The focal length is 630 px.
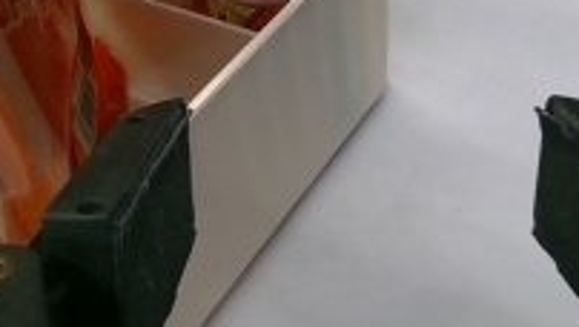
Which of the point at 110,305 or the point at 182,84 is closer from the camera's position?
the point at 110,305

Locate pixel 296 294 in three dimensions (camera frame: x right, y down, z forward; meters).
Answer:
(0.003, 0.045, 0.223)

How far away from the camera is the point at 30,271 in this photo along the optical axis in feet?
0.223

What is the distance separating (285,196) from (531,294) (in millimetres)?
89

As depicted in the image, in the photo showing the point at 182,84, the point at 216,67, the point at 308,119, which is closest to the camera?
the point at 308,119

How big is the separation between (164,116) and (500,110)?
197mm

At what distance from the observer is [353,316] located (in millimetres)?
215

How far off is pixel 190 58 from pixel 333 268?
102mm

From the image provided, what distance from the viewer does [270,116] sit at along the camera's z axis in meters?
0.193

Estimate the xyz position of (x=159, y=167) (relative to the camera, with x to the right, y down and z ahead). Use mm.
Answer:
(-17, 0, 85)

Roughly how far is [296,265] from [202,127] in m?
0.086

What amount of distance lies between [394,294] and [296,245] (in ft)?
0.133

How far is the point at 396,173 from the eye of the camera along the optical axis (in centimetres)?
24.9

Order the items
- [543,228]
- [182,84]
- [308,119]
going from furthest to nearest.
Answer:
[182,84] > [308,119] > [543,228]

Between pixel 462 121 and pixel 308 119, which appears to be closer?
pixel 308 119

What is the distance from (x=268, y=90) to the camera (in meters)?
0.185

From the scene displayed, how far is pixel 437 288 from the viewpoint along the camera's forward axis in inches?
8.52

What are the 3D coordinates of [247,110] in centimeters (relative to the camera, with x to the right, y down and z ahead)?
(-1.2, -1.5, 17.9)

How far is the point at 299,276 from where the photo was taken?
227mm

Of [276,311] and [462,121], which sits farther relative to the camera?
[462,121]

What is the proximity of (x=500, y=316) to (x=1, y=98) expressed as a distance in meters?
0.163

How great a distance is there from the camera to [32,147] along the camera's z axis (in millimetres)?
139

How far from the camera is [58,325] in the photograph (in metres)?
0.066
